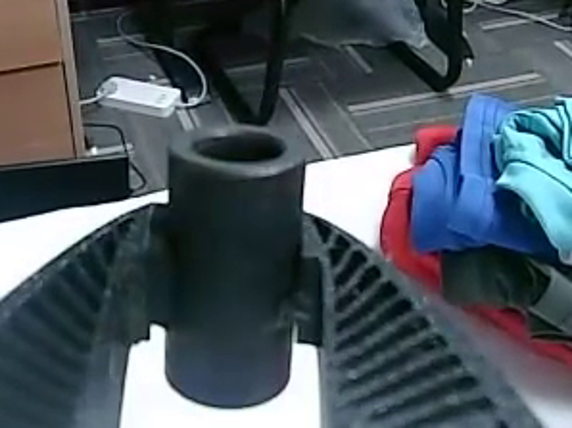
width of the sleeve @ (233, 202) in cm? Roughly is fine.
2 cm.

What length does the sleeve @ (233, 202) have in cm? Roughly is fine.
4 cm.

Could you estimate how far the sleeve @ (233, 202) is from the camera in cm? Roughly is fine.
12 cm.

